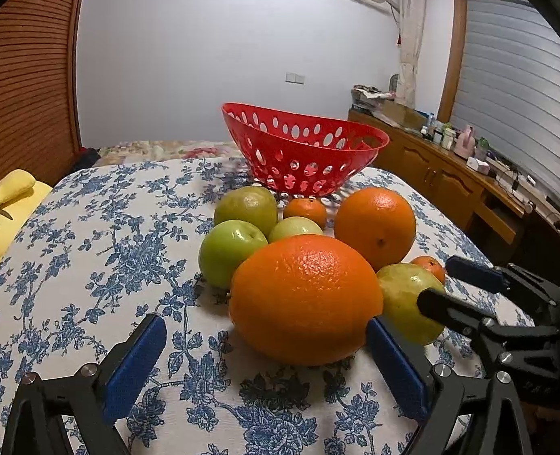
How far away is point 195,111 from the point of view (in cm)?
182.3

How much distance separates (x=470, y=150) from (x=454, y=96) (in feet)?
1.863

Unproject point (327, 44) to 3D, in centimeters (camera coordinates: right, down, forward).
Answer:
(42.9, -159.6, 171.1)

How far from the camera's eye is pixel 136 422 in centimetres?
9.1

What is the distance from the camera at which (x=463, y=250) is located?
30.9cm

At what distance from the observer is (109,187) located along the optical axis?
11.69 inches

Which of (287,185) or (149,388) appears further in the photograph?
(287,185)

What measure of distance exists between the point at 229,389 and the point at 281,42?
2218mm

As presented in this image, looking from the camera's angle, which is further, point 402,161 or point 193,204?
point 402,161

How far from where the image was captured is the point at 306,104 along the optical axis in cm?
203.7

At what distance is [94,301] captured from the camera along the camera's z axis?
0.150 m

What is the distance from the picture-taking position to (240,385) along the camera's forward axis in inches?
5.02

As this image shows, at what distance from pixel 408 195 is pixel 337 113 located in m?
2.019

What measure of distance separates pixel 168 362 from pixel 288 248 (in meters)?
0.105

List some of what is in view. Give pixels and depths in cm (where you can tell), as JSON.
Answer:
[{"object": "table", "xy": [78, 231], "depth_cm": 21.2}, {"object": "red perforated plastic basket", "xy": [373, 144]}]

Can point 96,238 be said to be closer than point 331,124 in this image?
Yes

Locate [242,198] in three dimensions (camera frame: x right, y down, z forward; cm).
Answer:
(-3.1, -2.4, 20.6)

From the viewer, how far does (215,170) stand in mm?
377
